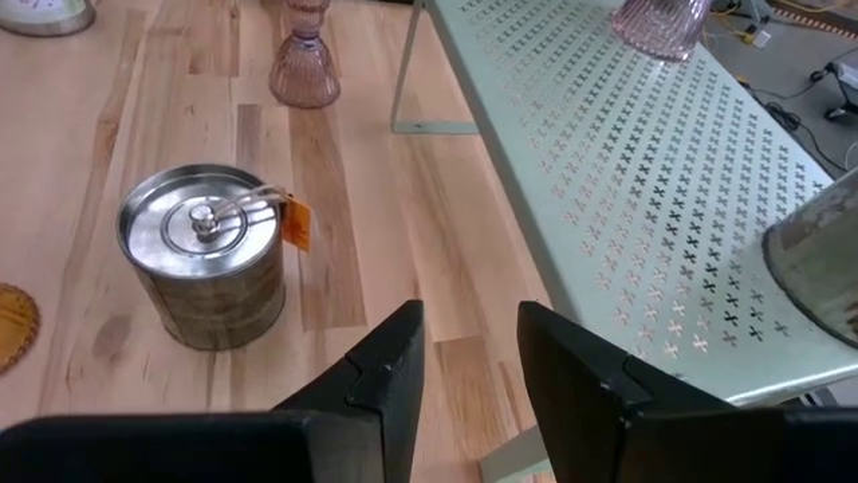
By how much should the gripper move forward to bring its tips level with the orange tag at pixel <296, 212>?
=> about 15.3 cm
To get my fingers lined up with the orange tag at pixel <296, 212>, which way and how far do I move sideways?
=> left 9.4 cm
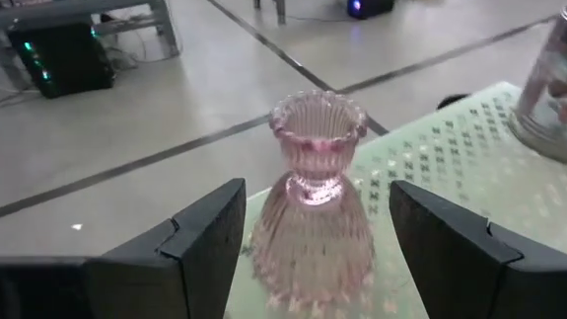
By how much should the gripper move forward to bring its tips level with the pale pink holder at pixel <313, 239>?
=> about 2.6 cm
